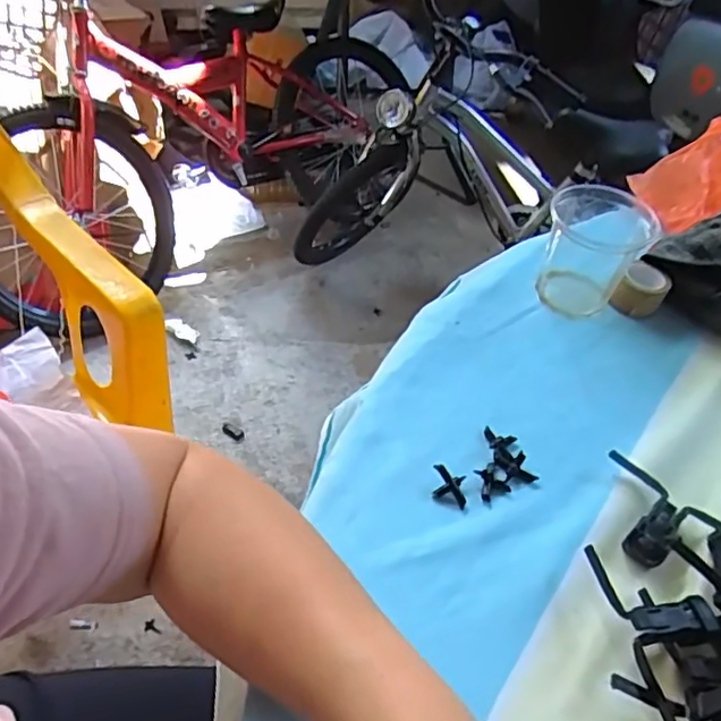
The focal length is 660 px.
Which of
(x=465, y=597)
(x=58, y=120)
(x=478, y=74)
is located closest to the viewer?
(x=465, y=597)

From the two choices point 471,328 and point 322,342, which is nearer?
point 471,328

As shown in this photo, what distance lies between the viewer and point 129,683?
56.0cm

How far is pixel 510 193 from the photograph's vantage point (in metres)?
2.58

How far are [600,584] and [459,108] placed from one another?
1270 mm

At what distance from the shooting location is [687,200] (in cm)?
59.9

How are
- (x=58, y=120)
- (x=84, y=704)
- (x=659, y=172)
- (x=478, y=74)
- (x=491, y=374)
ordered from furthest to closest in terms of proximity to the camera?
1. (x=478, y=74)
2. (x=58, y=120)
3. (x=659, y=172)
4. (x=84, y=704)
5. (x=491, y=374)

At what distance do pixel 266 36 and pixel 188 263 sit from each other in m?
0.65

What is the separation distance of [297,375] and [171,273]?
0.47 meters

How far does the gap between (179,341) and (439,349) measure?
120.6cm

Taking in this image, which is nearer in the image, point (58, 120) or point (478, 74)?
point (58, 120)

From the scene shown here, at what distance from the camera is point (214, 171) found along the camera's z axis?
1792 mm

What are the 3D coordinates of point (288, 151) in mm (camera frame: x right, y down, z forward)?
(-207, -596, 1885)

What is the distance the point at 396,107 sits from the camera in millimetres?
1424

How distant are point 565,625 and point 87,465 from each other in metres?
0.24

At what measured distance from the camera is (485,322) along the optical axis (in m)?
0.49

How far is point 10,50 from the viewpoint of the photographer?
146.6cm

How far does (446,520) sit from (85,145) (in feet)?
4.86

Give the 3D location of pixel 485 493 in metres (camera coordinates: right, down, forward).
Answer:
(0.071, 0.076, 0.383)

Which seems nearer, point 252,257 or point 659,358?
point 659,358

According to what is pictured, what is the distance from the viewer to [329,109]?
2.28 m

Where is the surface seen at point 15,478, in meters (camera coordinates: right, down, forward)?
(-0.124, 0.043, 0.229)

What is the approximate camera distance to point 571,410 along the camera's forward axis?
1.437 feet
